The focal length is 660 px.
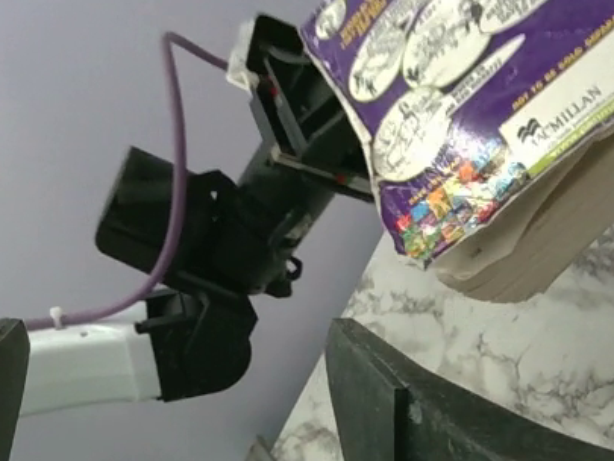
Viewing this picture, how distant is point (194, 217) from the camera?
40.4 cm

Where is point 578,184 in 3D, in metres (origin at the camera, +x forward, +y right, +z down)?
(0.240, 0.090, -0.015)

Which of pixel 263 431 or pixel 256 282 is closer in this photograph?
pixel 256 282

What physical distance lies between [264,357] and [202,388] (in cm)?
37.6

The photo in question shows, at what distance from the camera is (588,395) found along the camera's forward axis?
444mm

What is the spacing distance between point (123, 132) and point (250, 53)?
1.104ft

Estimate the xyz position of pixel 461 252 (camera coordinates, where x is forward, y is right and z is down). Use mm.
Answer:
(261, 57, 9)

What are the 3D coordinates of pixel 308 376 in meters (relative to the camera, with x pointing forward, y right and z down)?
(0.820, -0.001, 0.181)

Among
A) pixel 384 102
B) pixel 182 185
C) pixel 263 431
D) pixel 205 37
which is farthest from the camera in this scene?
pixel 263 431

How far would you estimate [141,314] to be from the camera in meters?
0.429

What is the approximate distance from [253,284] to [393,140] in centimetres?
17.4

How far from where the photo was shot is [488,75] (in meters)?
0.266

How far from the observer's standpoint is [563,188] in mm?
243

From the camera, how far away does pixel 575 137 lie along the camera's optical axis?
0.736 ft

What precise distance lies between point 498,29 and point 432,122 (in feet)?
0.137

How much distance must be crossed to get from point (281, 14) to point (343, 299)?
348 mm

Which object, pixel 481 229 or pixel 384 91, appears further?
pixel 384 91

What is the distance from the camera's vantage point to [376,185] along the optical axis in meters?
0.295

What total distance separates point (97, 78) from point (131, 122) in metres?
0.061

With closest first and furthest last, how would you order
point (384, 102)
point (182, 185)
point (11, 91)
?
point (384, 102)
point (182, 185)
point (11, 91)

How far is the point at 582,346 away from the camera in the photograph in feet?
1.537

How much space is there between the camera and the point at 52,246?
2.322ft

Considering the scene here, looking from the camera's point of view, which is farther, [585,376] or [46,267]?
[46,267]
